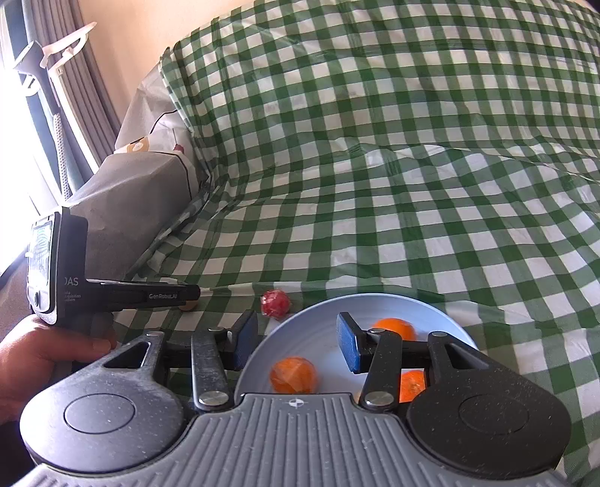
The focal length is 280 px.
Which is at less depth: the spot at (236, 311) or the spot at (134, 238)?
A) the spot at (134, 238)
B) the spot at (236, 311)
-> B)
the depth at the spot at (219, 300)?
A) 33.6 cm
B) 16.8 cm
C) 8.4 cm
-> A)
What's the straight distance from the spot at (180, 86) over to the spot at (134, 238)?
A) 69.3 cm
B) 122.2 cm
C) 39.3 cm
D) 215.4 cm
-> C)
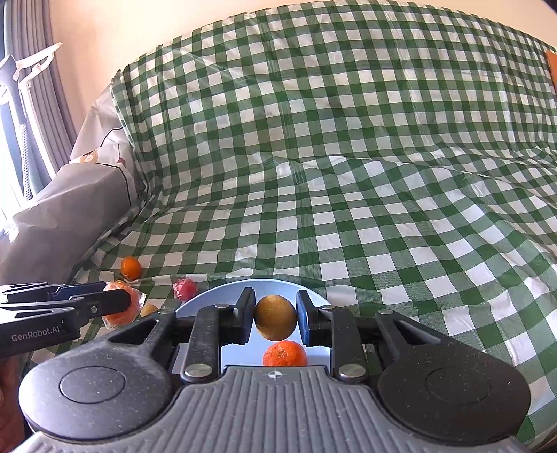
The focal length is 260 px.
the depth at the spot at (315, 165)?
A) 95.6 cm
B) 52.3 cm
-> B)
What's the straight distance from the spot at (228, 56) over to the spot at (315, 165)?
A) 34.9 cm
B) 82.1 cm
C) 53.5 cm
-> A)
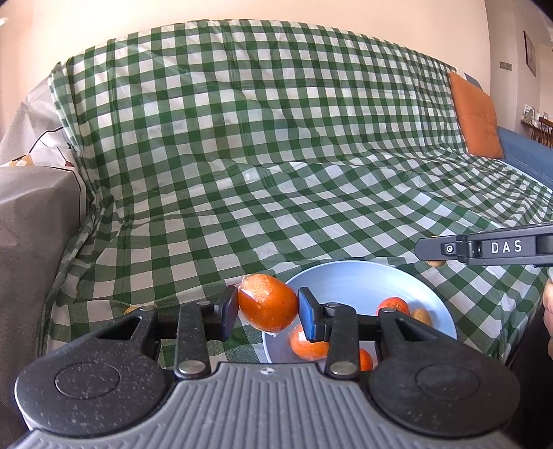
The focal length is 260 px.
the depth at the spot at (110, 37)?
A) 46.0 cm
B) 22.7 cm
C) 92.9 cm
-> A)
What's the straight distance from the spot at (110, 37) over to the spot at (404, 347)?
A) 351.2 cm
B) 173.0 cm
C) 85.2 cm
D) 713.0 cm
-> C)
